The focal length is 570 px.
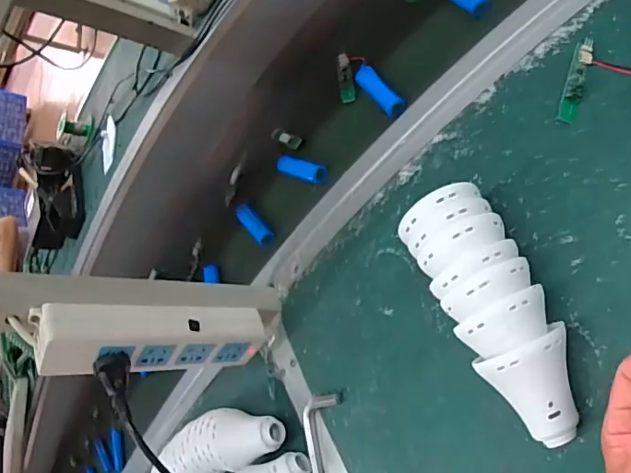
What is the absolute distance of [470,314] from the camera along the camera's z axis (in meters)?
0.346

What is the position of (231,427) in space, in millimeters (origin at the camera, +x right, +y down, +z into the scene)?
(-94, 183, 549)

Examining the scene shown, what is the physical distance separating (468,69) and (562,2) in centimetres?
9.6

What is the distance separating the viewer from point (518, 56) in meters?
0.420

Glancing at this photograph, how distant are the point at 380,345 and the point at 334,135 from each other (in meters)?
0.216

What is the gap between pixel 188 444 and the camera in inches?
23.24

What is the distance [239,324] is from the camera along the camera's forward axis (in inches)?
20.91

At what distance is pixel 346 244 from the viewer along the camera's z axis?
0.526 m

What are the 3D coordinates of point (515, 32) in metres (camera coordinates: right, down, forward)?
(0.149, -0.171, 0.425)

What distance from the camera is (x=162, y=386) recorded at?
0.800 meters

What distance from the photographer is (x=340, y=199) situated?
0.543 meters

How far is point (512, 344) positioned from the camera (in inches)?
12.90

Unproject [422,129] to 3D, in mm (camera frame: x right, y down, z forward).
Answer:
(88, -92, 479)

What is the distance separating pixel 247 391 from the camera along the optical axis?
621 millimetres
